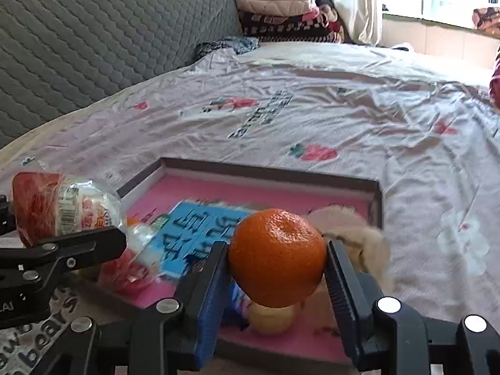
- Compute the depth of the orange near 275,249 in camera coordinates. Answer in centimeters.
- Looks like 10.3 centimeters.
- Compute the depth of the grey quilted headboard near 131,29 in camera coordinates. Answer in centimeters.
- Looks like 93.1 centimeters.
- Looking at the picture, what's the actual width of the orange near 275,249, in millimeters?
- 37 millimeters, roughly.
